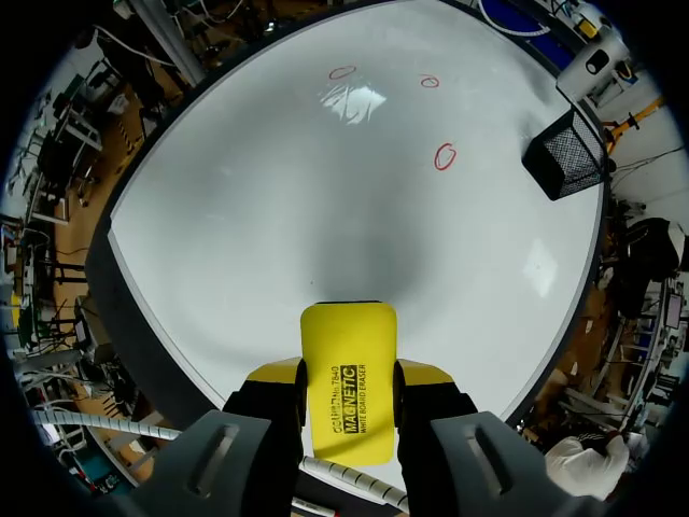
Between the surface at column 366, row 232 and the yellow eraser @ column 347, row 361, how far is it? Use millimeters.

About 119 millimetres.

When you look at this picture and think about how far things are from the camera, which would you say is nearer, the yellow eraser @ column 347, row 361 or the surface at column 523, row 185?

The yellow eraser @ column 347, row 361.

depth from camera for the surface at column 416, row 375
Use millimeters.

About 84 millimetres.

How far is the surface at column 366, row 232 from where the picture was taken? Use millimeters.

About 192 millimetres.

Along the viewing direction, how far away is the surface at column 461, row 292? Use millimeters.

About 189 millimetres.

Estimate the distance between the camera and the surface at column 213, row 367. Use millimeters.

About 182 millimetres.

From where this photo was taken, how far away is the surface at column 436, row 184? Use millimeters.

About 196 millimetres.

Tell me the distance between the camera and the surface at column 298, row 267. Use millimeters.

About 189 millimetres.

